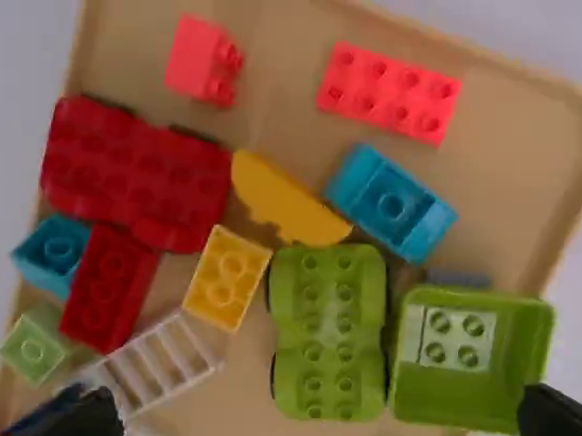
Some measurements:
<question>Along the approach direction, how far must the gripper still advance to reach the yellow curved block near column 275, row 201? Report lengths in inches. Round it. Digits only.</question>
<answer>5</answer>
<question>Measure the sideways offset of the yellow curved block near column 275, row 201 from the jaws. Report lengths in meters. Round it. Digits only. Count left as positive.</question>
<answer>0.02</answer>
